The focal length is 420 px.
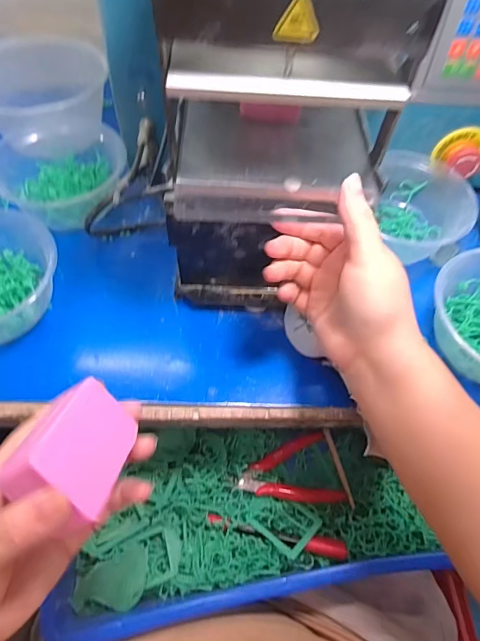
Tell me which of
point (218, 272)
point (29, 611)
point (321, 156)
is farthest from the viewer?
point (218, 272)

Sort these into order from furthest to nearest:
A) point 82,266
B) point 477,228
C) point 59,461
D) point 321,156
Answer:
point 477,228, point 82,266, point 321,156, point 59,461

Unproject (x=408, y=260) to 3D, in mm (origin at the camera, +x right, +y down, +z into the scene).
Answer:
(180, -64, 448)

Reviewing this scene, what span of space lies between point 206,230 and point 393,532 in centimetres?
34.2

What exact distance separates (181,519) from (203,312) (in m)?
0.212

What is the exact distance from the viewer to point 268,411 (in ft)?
1.185

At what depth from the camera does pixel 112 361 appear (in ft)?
1.241

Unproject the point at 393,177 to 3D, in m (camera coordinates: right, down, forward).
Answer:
(0.171, -0.159, 0.467)

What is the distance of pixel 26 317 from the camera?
37.0 cm

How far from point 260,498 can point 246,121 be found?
13.88 inches

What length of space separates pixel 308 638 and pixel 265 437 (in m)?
0.190

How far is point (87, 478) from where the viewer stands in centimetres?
20.5

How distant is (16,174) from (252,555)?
46.3cm

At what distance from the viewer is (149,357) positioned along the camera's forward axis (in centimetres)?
38.3

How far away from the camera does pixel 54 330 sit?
1.274ft

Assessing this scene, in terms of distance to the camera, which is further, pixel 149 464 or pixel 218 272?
pixel 149 464

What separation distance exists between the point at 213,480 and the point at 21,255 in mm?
294

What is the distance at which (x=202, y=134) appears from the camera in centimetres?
30.7

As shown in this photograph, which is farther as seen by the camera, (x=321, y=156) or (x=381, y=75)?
(x=321, y=156)

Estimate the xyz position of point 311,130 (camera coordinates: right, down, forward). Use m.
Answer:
(0.054, -0.144, 0.317)

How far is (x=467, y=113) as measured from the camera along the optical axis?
423 millimetres

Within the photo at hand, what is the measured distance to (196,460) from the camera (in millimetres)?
436
